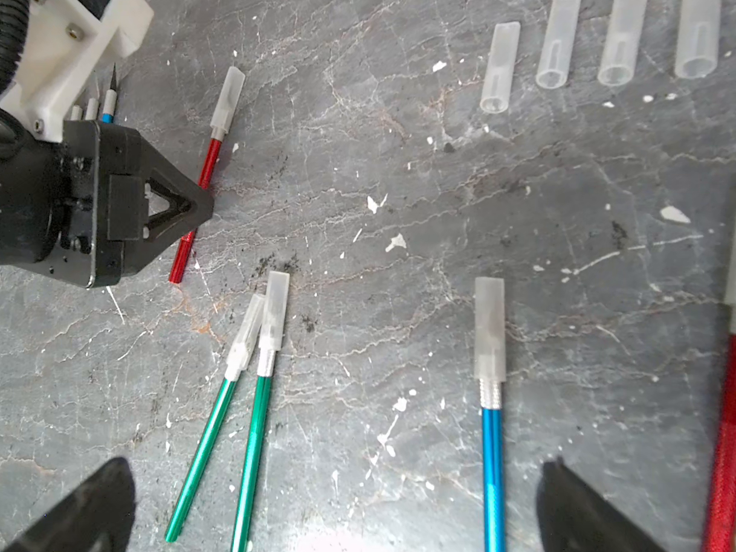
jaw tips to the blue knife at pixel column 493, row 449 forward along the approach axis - 0.05 m
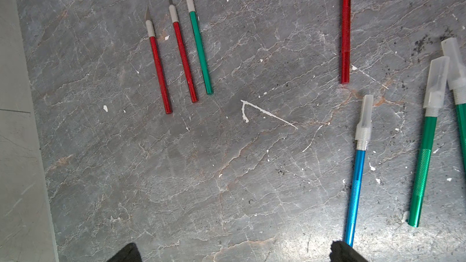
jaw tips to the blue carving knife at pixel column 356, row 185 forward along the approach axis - 0.09 m
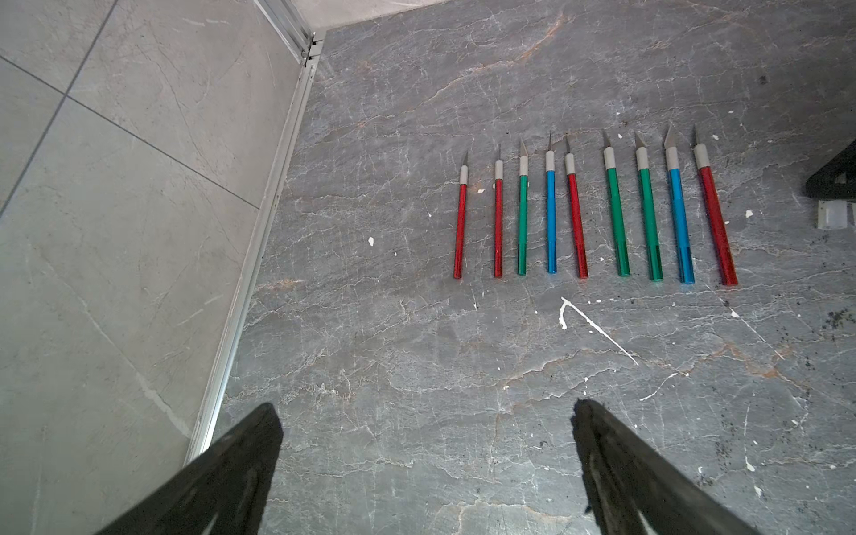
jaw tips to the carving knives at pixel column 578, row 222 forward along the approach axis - 0.19 m
